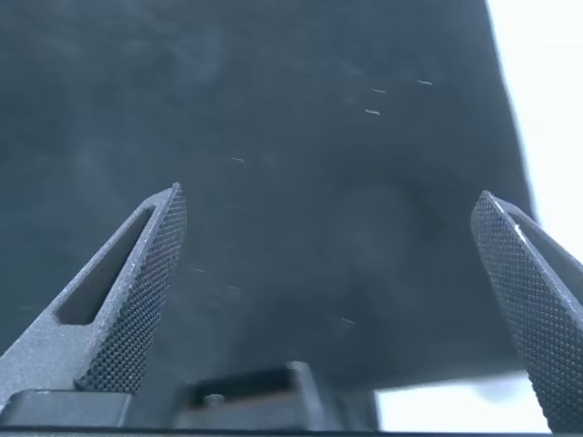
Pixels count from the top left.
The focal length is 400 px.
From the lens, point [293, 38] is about 32.0 cm away.
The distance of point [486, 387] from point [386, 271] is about 10.6 cm.
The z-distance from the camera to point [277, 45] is 31.7 cm.
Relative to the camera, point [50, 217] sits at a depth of 27.3 cm.
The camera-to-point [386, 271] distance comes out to 28.5 cm.
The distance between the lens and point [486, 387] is 27.2 cm.
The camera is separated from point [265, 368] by 26.5 cm.
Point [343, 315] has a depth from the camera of 27.6 cm.
